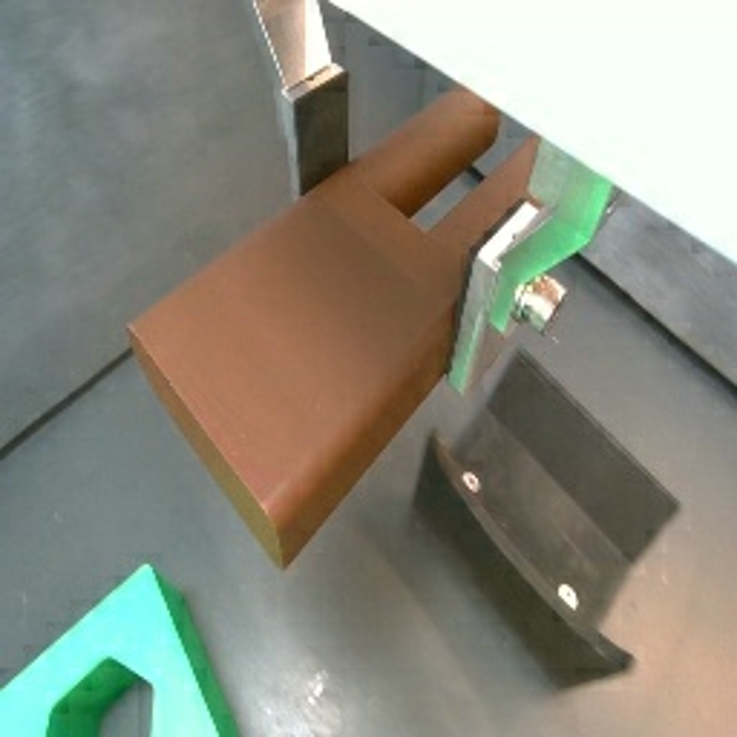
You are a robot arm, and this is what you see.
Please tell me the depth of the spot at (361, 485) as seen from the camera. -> about 30.8 cm
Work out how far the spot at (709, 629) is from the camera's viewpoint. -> about 27.2 cm
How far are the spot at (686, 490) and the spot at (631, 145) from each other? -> about 31.9 cm
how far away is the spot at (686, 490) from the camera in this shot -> about 30.8 cm
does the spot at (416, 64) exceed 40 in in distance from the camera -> no
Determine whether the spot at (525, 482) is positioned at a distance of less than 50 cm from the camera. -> yes
